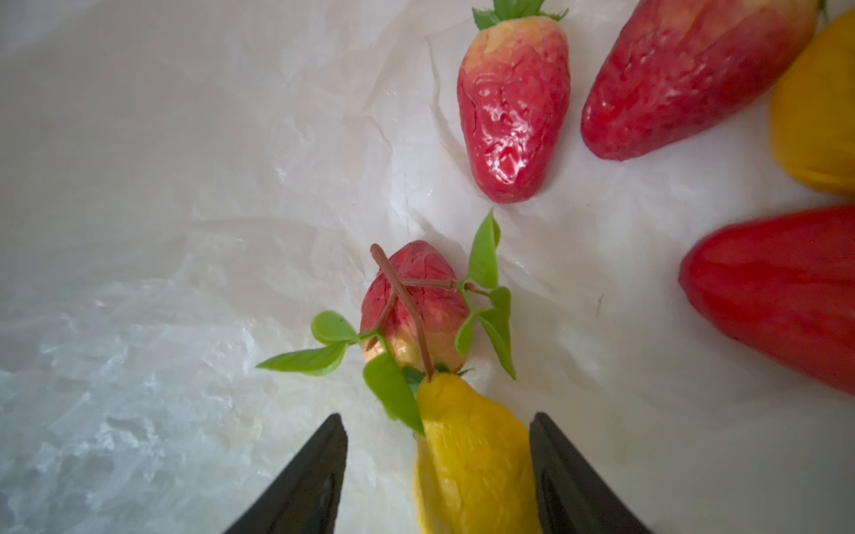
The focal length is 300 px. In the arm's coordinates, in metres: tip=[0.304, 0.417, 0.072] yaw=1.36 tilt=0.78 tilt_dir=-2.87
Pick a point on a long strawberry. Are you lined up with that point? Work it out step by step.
Long strawberry: pixel (685, 78)
Where the gripper would land if lowered vertically: (433, 430)
Offset right in the image ≈ 0.085 m
Offset up in the image ≈ 0.107 m
Image right, in the arm's axes = (cos(yaw), sin(yaw)) = (cos(1.36), sin(1.36)) = (0.209, 0.978)
Image up, in the arm's axes = (-sin(yaw), cos(yaw)) = (-0.978, 0.209)
Move = offset right · image right + offset up · image up = 0.085 · (0.209, 0.978) + 0.107 · (-0.978, 0.209) = (-0.087, 0.105) m
New position = tip + move = (0.304, 0.417) + (-0.087, 0.105) = (0.217, 0.522) m
Length of the move = √((-0.087)² + 0.105²) = 0.136 m
Lined up (within 0.02 m)? 0.136 ≥ 0.02, so no
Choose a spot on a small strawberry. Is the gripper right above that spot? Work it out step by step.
Small strawberry: pixel (434, 314)
Where the gripper would land if lowered vertically: (433, 430)
Offset right in the image ≈ -0.009 m
Offset up in the image ≈ 0.035 m
Image right, in the arm's axes = (cos(yaw), sin(yaw)) = (cos(1.36), sin(1.36)) = (0.209, 0.978)
Image up, in the arm's axes = (-sin(yaw), cos(yaw)) = (-0.978, 0.209)
Move = offset right · image right + offset up · image up = -0.009 · (0.209, 0.978) + 0.035 · (-0.978, 0.209) = (-0.036, -0.001) m
New position = tip + move = (0.304, 0.417) + (-0.036, -0.001) = (0.268, 0.416) m
Length of the move = √((-0.036)² + (-0.001)²) = 0.036 m
Lined up (within 0.02 m)? 0.036 ≥ 0.02, so no
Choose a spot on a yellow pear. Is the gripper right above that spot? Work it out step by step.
Yellow pear: pixel (472, 462)
Where the gripper would land if lowered vertically: (433, 430)
Offset right in the image ≈ 0.014 m
Offset up in the image ≈ -0.006 m
Image right, in the arm's axes = (cos(yaw), sin(yaw)) = (cos(1.36), sin(1.36)) = (0.209, 0.978)
Image up, in the arm's axes = (-sin(yaw), cos(yaw)) = (-0.978, 0.209)
Move = offset right · image right + offset up · image up = 0.014 · (0.209, 0.978) + (-0.006) · (-0.978, 0.209) = (0.009, 0.012) m
New position = tip + move = (0.304, 0.417) + (0.009, 0.012) = (0.313, 0.429) m
Length of the move = √(0.009² + 0.012²) = 0.015 m
Lined up (within 0.02 m)? 0.015 < 0.02, so yes
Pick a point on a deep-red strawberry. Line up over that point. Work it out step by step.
Deep-red strawberry: pixel (777, 292)
Where the gripper would land if lowered vertically: (433, 430)
Offset right in the image ≈ 0.102 m
Offset up in the image ≈ 0.039 m
Image right, in the arm's axes = (cos(yaw), sin(yaw)) = (cos(1.36), sin(1.36)) = (0.209, 0.978)
Image up, in the arm's axes = (-sin(yaw), cos(yaw)) = (-0.978, 0.209)
Move = offset right · image right + offset up · image up = 0.102 · (0.209, 0.978) + 0.039 · (-0.978, 0.209) = (-0.017, 0.108) m
New position = tip + move = (0.304, 0.417) + (-0.017, 0.108) = (0.287, 0.525) m
Length of the move = √((-0.017)² + 0.108²) = 0.109 m
Lined up before the move (within 0.02 m)? 0.109 ≥ 0.02, so no
